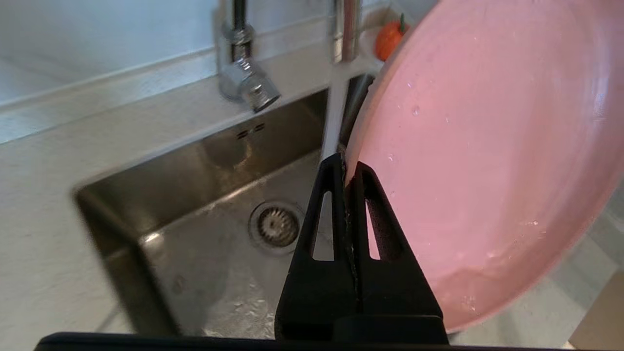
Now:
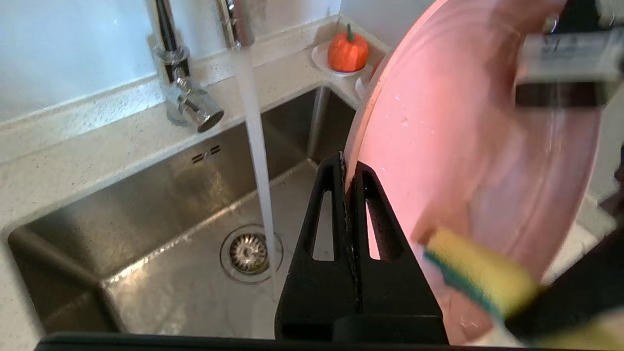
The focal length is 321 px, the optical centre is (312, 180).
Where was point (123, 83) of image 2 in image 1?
[182, 53]
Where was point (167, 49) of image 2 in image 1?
[236, 29]
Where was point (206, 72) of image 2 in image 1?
[259, 48]
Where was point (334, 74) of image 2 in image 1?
[378, 63]
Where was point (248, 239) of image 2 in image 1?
[275, 212]
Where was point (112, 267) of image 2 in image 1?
[150, 227]
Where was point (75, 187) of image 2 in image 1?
[134, 153]
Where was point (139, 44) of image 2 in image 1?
[203, 19]
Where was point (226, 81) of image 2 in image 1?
[275, 59]
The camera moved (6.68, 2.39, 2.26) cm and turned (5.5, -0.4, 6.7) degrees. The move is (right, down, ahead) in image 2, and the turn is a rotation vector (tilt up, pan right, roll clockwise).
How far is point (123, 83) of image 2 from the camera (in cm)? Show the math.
In image 1: (182, 53)
Lens distortion: small
Corrected for the turn = (182, 53) rotated by (-5.5, 0.4, -6.7) degrees = (177, 103)
Disparity in x = 177 - 123 = 54 px
Pixels from centre = 177 - 312 = -135 px
Depth = (focal length * move right - pixels from centre * move ahead) / disparity = (321 * 6.68 - (-135) * 2.26) / 54 = (2144.28 - (-305.1)) / 54 = 2449.38 / 54 = 45.4 cm
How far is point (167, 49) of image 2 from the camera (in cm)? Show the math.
In image 1: (236, 29)
Lens distortion: small
Corrected for the turn = (236, 29) rotated by (-5.5, 0.4, -6.7) degrees = (227, 74)
Disparity in x = 227 - 167 = 60 px
Pixels from centre = 227 - 312 = -85 px
Depth = (focal length * move right - pixels from centre * move ahead) / disparity = (321 * 6.68 - (-85) * 2.26) / 60 = (2144.28 - (-192.1)) / 60 = 2336.38 / 60 = 38.9 cm
